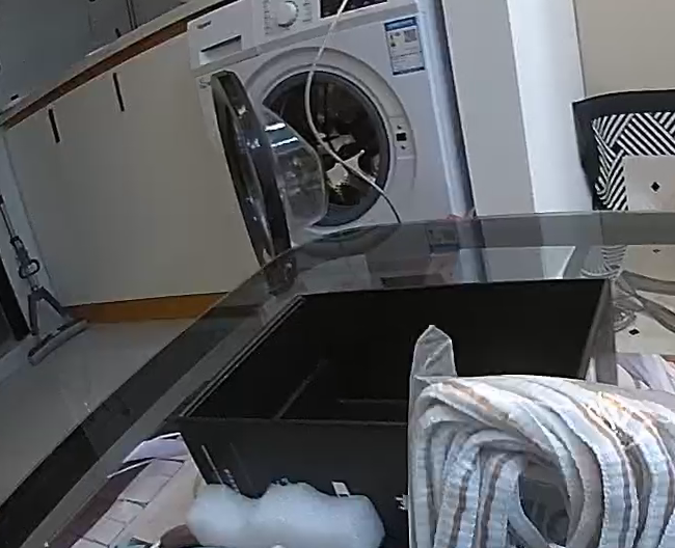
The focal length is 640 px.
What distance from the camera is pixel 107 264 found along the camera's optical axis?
85.00 inches

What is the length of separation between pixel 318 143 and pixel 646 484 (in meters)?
1.355

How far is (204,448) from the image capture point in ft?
0.915

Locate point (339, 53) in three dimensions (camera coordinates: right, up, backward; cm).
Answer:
(-2.2, 45.1, -126.1)

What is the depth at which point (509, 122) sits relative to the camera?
1185 millimetres

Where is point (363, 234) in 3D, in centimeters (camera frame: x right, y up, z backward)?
(3.0, 4.6, -74.2)

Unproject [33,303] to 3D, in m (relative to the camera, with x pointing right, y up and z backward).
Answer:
(-1.194, -0.045, -2.279)

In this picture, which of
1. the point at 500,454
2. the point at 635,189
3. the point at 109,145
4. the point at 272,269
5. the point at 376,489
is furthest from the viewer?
the point at 109,145

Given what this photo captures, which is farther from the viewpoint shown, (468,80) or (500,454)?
(468,80)

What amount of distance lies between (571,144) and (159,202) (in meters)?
1.178

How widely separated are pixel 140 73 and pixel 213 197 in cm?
43.4

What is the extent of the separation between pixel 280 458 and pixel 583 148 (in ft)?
4.783

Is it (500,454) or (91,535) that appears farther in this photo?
(91,535)

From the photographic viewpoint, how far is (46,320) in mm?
2325

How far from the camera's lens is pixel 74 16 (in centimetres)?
235.8

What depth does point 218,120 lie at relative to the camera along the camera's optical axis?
142.0cm

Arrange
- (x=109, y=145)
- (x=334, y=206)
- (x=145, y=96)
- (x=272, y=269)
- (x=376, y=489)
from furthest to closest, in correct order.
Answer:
1. (x=109, y=145)
2. (x=145, y=96)
3. (x=334, y=206)
4. (x=272, y=269)
5. (x=376, y=489)

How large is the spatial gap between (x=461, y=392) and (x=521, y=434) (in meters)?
0.013

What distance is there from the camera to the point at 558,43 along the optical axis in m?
1.370

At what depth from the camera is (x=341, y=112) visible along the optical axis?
1333 mm

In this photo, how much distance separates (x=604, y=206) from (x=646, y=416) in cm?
169.2

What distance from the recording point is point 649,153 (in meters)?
1.515
